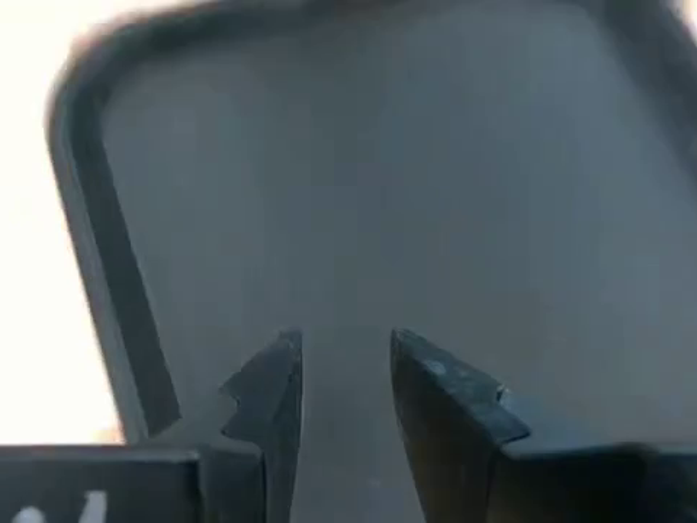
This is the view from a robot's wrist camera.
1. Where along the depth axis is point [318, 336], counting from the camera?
21.0 centimeters.
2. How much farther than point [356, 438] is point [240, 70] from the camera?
4.0 centimeters.
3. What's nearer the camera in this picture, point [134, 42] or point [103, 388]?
Point [103, 388].
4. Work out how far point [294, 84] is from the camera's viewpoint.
24.3 centimeters.
